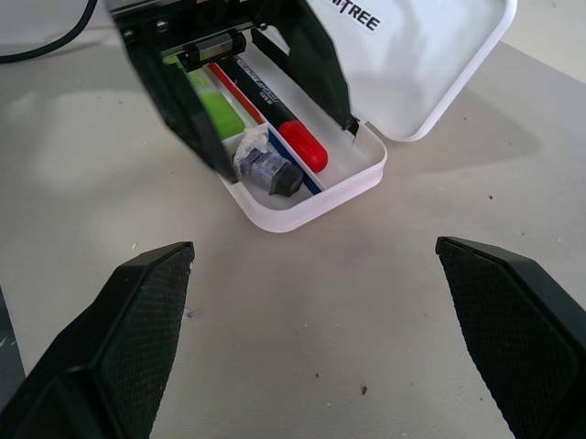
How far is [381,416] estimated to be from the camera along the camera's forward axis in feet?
0.469

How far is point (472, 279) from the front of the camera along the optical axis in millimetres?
85

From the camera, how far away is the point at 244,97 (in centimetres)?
23.6

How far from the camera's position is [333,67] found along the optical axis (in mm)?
169

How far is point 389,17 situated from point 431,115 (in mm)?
68

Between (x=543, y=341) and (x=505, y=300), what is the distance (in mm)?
11

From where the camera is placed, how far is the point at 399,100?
208 millimetres

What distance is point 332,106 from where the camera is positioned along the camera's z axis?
0.181 m

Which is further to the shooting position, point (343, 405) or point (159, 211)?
point (159, 211)

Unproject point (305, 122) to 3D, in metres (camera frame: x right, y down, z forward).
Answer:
(0.011, -0.065, 0.242)

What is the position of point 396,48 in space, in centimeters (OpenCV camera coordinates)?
(6.3, -10.0, 20.9)

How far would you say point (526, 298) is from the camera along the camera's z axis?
0.066 m

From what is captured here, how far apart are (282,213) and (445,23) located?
131mm

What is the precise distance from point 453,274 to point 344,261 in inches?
3.57

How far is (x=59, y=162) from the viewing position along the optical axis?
8.70 inches

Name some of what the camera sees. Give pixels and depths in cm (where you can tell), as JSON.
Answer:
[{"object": "red marker", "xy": [291, 136], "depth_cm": 21.5}, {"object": "lime-green marker", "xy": [212, 109]}]

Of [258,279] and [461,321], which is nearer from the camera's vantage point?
[461,321]

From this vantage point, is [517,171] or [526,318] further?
[517,171]
